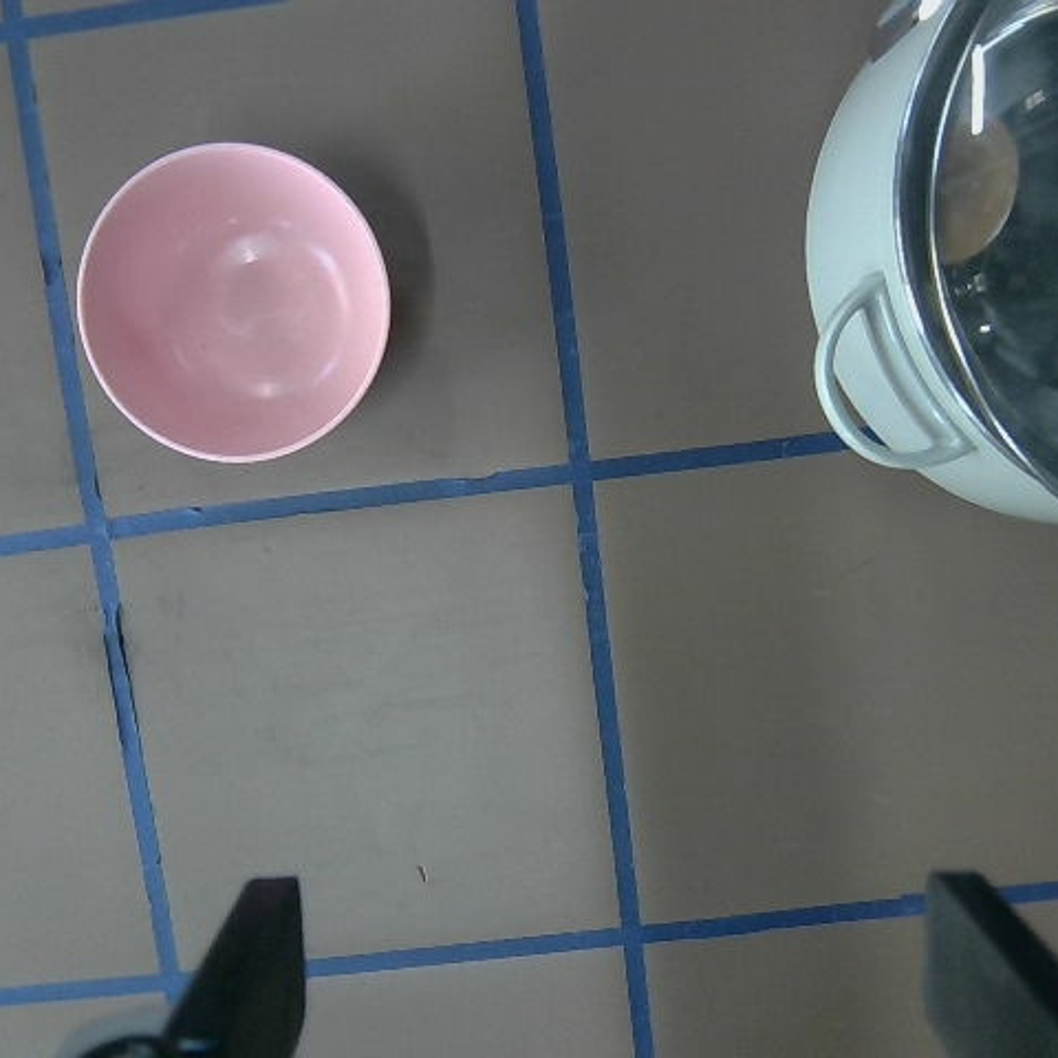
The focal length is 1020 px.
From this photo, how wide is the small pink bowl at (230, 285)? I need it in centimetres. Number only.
13.2
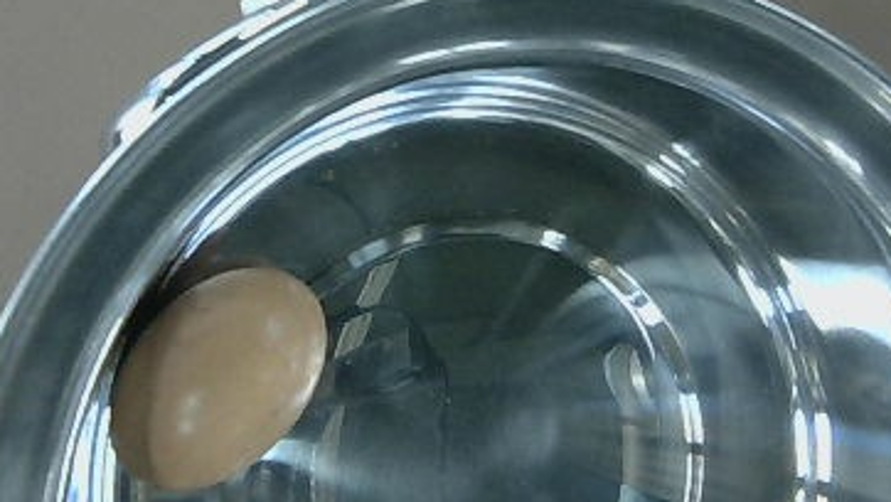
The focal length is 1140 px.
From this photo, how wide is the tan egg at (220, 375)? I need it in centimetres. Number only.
4.2
